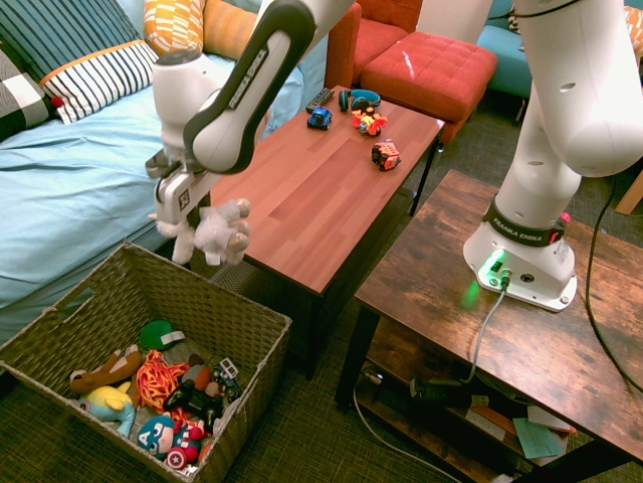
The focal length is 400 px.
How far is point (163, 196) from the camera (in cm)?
64.0
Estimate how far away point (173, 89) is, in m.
0.572
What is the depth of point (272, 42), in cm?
47.0
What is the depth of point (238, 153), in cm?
54.2
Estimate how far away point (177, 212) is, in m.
0.667
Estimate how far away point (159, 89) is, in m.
0.577
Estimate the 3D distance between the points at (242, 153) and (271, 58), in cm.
12.9
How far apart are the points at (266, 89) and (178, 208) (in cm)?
27.6
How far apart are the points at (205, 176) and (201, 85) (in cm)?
18.1
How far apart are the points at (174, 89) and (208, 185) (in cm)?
20.6
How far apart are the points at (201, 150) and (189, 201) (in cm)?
17.6
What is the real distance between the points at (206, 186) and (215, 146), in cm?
21.8
